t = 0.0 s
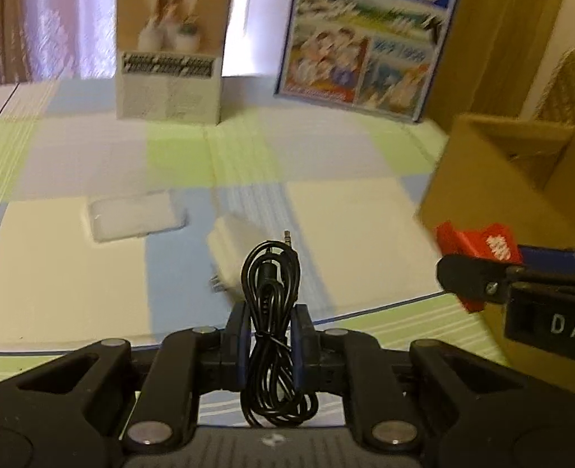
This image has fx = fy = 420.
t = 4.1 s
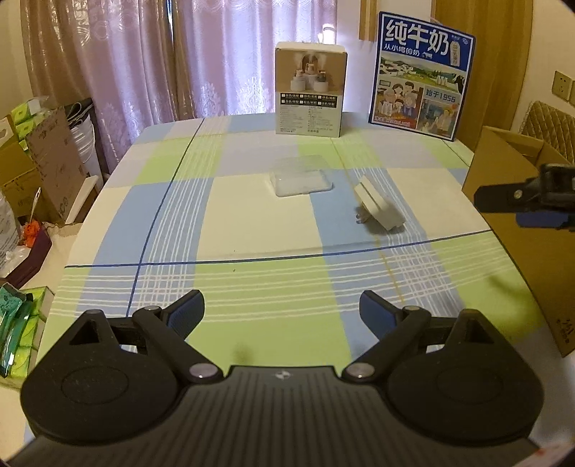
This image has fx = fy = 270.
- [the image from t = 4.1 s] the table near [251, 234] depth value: 32.1 cm
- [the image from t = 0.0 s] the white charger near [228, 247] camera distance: 29.1 cm
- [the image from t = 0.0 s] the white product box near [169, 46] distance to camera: 42.0 cm
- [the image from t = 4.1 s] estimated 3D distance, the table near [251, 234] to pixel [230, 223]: 3.2 cm
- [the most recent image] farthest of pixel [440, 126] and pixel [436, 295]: pixel [440, 126]
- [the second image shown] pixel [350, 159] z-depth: 44.8 cm
